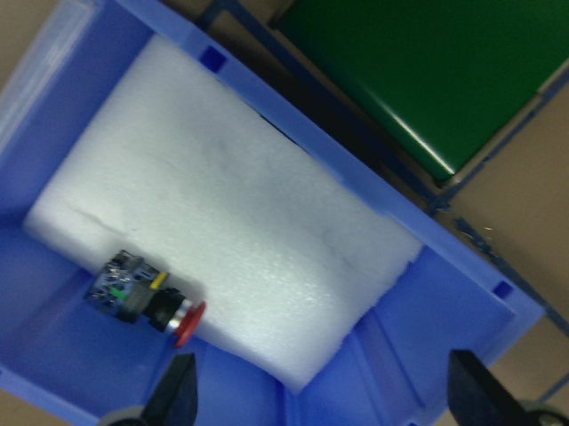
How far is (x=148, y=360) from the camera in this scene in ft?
0.921

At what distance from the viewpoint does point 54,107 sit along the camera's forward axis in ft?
0.837

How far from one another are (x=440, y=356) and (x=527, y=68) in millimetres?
186

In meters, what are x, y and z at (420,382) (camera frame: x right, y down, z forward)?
(0.082, 0.104, 0.254)

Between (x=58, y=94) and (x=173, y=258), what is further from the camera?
(x=173, y=258)

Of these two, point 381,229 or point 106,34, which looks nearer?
point 106,34

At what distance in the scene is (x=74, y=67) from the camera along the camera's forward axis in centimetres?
24.7

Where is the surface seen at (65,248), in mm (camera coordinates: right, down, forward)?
(-164, 26, 306)

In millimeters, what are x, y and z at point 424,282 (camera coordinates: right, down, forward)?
(103, 51, 308)

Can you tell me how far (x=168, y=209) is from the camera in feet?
0.990

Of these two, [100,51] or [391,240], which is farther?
[391,240]

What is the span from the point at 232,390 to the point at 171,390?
0.677 feet

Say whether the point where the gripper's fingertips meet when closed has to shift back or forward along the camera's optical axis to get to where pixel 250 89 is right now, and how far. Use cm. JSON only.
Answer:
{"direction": "forward", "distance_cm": 2.2}

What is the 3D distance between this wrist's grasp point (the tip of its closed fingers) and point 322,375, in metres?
0.198

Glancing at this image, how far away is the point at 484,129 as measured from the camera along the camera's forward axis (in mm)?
262

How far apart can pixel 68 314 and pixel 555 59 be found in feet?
1.145

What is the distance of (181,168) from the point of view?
295mm

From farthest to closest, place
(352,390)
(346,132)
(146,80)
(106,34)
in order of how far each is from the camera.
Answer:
(346,132), (352,390), (146,80), (106,34)

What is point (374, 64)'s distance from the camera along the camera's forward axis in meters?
0.248

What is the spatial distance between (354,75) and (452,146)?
78 mm

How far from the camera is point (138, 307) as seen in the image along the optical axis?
288 mm

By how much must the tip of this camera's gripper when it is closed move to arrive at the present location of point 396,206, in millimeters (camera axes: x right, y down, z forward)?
(41, -61, 41)

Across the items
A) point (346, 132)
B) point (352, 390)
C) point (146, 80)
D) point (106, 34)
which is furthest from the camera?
point (346, 132)

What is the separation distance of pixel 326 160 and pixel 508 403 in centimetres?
11.9

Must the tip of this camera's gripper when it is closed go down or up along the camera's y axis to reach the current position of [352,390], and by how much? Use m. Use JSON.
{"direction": "down", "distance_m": 0.072}

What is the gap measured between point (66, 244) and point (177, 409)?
22.7 cm

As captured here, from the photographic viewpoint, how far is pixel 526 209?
358 mm
